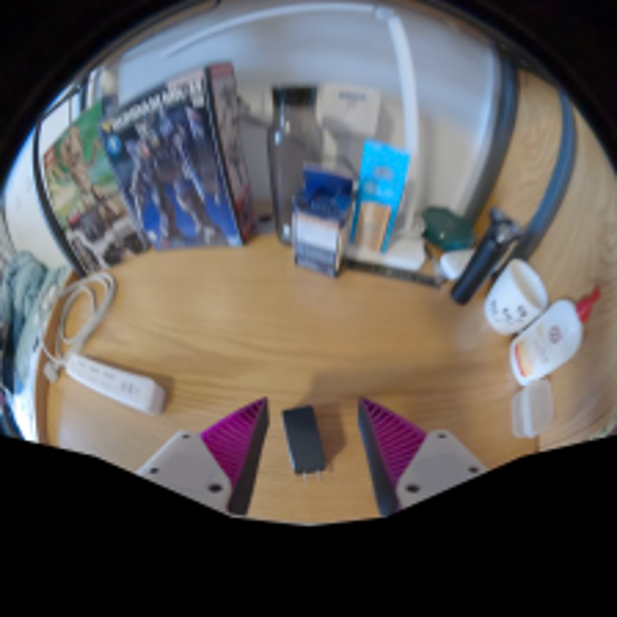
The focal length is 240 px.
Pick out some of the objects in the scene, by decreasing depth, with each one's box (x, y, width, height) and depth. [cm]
- dark green object: [421, 207, 53, 44], 36.6 cm
- glass bottle: [267, 85, 55, 157], 23.4 cm
- light blue package: [350, 140, 60, 113], 23.2 cm
- model kit box: [99, 69, 146, 182], 20.7 cm
- black flashlight: [452, 209, 71, 97], 20.0 cm
- black power adapter: [284, 405, 41, 72], 19.3 cm

